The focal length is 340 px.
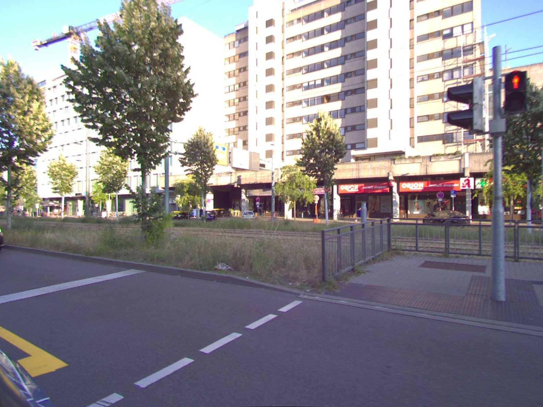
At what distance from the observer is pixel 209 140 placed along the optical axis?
25444 millimetres

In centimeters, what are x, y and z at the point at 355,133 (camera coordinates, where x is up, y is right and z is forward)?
(1048, 1294, 5155)

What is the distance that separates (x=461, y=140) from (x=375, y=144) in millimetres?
10981

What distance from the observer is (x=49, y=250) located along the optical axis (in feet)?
34.9

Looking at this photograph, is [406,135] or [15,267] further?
[406,135]

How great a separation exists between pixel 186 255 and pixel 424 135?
44.8 meters

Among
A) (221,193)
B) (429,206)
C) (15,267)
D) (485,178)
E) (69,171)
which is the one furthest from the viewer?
(221,193)

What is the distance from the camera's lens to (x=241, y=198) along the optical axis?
56872mm

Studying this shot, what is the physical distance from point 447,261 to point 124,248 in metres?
8.87

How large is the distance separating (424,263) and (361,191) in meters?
32.3

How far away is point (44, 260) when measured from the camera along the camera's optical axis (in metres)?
9.30

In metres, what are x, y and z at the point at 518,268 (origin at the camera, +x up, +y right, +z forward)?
(-1.33, 5.17, 6.91)

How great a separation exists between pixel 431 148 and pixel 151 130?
44.3 metres

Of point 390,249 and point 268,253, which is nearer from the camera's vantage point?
point 268,253

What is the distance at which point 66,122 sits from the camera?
78.8 metres

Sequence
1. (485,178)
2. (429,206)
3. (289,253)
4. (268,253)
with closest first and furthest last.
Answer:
1. (268,253)
2. (289,253)
3. (485,178)
4. (429,206)

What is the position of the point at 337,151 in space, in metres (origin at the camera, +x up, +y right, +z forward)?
(3.09, 4.04, 20.54)

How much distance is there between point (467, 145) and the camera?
141ft

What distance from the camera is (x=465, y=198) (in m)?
37.8

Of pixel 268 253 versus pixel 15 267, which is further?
pixel 15 267

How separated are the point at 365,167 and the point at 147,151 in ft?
102

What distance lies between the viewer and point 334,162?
20.2 m

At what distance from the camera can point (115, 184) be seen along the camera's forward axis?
100ft
